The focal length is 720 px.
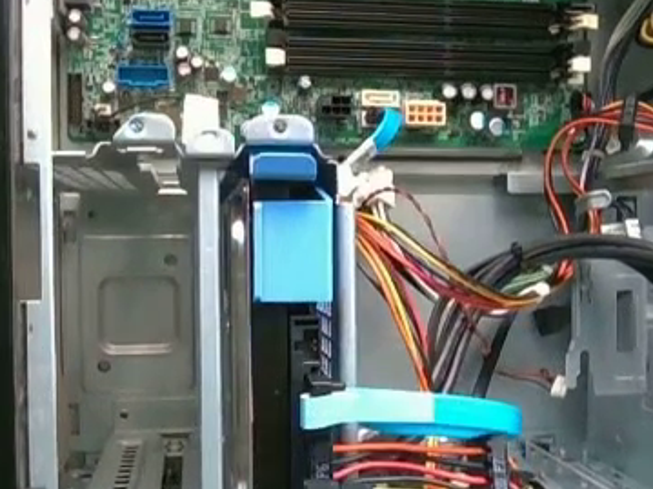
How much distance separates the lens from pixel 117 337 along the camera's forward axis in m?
0.334

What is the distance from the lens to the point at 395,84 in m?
0.340

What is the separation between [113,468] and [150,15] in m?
0.195

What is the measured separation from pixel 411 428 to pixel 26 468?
0.095 metres

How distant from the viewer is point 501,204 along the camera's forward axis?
364 millimetres

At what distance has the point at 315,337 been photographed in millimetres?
194

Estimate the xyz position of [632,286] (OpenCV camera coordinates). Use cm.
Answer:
(13.1, 1.8, 31.6)

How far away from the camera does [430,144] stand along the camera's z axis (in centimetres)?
35.1

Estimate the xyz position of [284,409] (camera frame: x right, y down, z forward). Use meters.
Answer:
(-0.011, 0.044, 0.192)

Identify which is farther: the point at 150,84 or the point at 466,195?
the point at 466,195

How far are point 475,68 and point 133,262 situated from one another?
18.5 centimetres

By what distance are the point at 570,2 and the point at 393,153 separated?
111mm

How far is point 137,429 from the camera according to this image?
333 mm

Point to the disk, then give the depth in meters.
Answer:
[293, 349], 0.193 meters

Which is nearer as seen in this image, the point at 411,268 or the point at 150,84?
the point at 411,268

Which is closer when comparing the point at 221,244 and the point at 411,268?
the point at 221,244

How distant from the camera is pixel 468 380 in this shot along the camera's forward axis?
36.0 cm

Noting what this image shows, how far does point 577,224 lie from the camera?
0.347 m
